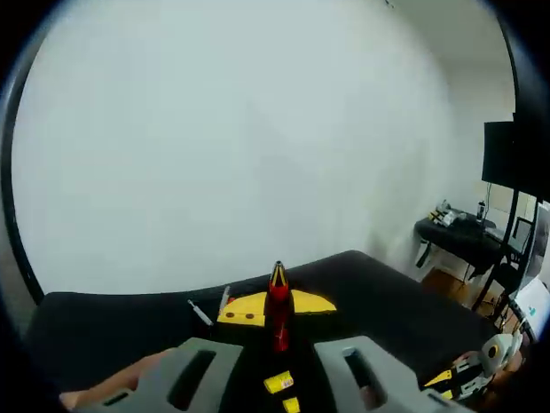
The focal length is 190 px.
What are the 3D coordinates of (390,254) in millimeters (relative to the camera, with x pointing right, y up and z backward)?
(630, -260, -857)

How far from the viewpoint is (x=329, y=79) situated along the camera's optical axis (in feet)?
1.484

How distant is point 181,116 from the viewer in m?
0.327

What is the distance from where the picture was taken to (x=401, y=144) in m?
0.674

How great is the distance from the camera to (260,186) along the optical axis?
17.86 inches

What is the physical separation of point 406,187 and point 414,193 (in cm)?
12.4

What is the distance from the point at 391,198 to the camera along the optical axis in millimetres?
722

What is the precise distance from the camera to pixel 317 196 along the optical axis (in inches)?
21.21

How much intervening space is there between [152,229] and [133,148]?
0.183 meters

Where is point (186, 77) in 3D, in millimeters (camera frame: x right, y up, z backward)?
(-192, 278, -302)

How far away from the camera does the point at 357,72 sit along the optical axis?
48.5 centimetres

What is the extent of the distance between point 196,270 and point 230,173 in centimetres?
25.9

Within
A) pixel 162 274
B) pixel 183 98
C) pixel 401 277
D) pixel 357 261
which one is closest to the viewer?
pixel 183 98

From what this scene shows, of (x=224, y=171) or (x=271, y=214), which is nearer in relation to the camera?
(x=224, y=171)

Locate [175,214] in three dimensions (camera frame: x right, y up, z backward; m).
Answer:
(-0.222, -0.017, -0.375)

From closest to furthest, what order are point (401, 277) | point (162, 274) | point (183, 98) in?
1. point (183, 98)
2. point (162, 274)
3. point (401, 277)

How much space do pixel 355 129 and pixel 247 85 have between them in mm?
370

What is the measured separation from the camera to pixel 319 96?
0.455 m

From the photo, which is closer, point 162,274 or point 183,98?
point 183,98

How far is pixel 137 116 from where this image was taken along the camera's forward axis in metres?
0.278

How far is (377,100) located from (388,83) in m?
0.147

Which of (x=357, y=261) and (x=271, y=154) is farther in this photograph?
(x=357, y=261)

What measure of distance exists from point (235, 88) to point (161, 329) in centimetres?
56.0
